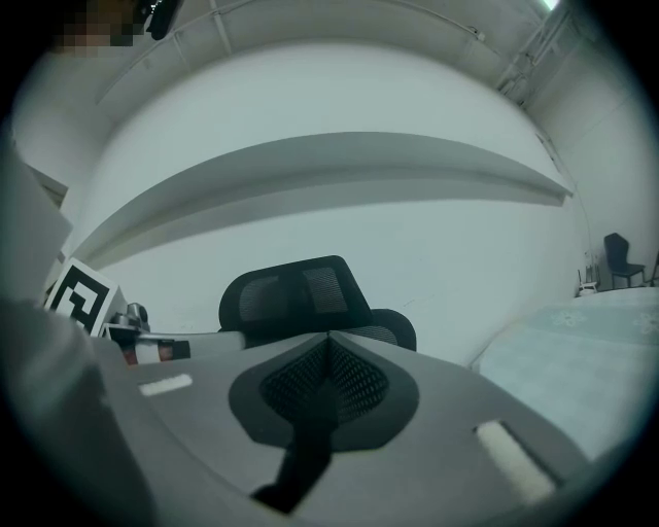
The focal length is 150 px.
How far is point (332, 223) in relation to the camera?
1.614 ft

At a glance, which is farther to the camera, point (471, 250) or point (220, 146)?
point (471, 250)

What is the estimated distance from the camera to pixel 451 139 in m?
0.383

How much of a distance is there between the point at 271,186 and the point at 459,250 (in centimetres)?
74.0

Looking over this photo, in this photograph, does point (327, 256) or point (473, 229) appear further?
point (473, 229)

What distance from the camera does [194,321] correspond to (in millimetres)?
416

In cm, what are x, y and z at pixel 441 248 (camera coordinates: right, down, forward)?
(40.0, -4.4, 49.2)

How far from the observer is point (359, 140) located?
400 millimetres

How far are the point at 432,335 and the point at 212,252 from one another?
2.627ft

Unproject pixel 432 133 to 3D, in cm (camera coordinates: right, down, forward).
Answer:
(34.7, -43.2, 38.0)

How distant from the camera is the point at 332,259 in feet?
1.213

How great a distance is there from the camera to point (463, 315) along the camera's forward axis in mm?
451

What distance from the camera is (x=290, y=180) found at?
510 millimetres

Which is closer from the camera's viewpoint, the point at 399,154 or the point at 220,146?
the point at 220,146

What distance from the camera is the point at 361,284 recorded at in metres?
0.463

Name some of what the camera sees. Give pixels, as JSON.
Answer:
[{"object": "backrest", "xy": [298, 293]}, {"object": "black strap", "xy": [298, 459]}]

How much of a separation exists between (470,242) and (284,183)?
753 millimetres

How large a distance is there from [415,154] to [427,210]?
216 mm
